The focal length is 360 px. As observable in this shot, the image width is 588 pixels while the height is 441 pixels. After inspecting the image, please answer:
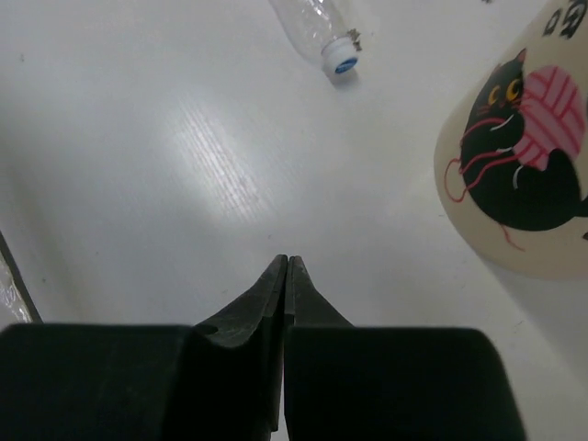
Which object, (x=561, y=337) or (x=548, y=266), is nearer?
(x=548, y=266)

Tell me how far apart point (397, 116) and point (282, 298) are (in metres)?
0.307

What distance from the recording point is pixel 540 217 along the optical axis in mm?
243

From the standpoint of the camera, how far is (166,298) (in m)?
0.304

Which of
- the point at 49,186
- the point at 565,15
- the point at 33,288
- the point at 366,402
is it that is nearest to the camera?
the point at 366,402

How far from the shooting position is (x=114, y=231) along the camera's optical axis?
0.316 metres

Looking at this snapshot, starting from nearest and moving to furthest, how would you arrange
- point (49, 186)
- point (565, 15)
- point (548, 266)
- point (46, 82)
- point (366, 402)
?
point (366, 402) → point (565, 15) → point (548, 266) → point (49, 186) → point (46, 82)

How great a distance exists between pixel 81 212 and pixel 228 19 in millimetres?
245

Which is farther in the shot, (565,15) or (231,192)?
(231,192)

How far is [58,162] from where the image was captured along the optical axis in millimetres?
328

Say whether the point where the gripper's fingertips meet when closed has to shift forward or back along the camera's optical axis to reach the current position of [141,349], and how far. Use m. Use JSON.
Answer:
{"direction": "back", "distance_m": 0.117}

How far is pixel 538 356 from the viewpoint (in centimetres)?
31.1

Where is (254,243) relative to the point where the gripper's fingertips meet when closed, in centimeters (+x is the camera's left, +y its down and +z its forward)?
(3.6, 0.3, 17.2)

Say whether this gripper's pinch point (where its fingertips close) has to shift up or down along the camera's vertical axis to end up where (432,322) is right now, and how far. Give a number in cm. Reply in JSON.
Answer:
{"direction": "down", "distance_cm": 7.2}

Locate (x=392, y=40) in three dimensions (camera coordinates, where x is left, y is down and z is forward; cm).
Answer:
(-9.7, -19.1, 38.5)

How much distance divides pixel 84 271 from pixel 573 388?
431mm

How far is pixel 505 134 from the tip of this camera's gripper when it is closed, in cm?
18.8

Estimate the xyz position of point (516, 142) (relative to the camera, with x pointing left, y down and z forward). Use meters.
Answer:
(-0.141, -0.049, 0.235)

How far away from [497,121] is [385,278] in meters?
0.154

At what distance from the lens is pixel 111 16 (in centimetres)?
37.1

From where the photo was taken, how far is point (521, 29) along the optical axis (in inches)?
15.78

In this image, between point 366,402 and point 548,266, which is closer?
point 366,402

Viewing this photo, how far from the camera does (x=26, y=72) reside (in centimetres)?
34.9

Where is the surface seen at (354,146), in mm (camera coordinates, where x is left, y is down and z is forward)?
(-50, -69, 351)

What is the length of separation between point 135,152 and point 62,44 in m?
0.144

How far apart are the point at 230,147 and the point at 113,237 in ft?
0.432

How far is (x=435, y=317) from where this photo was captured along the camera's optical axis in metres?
0.314
